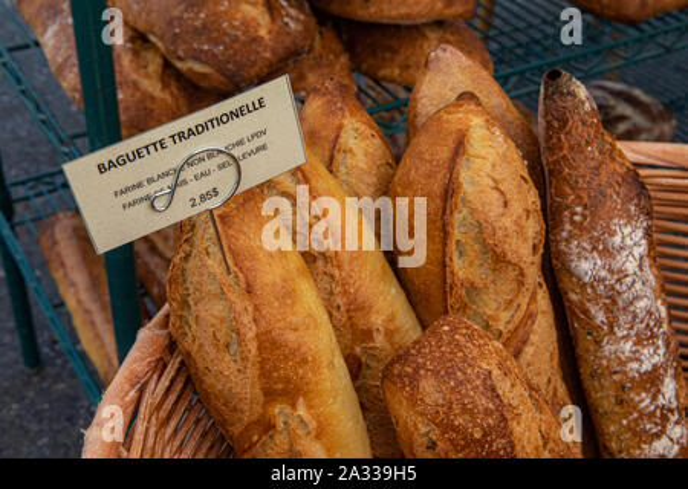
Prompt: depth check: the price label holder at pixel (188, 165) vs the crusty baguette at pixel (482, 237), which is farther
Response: Between the price label holder at pixel (188, 165) and the crusty baguette at pixel (482, 237), the one lying at greater depth is the crusty baguette.

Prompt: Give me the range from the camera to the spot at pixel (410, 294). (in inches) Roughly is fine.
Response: The depth of the spot at pixel (410, 294) is 27in.

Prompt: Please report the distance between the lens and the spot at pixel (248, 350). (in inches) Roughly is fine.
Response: The camera is separated from the spot at pixel (248, 350) by 23in.

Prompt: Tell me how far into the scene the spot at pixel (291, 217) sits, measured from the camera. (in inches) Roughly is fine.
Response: From the lens, the spot at pixel (291, 217) is about 24in away.

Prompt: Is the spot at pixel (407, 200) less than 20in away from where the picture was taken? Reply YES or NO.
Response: NO.

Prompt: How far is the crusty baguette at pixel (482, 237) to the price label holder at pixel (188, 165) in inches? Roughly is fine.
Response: The distance of the crusty baguette at pixel (482, 237) from the price label holder at pixel (188, 165) is about 7in.

